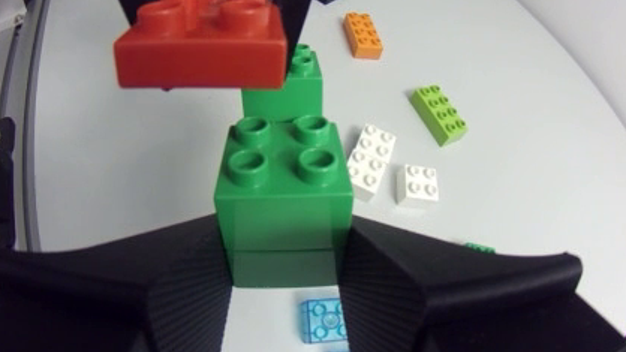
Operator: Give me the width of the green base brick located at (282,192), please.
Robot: 31 mm
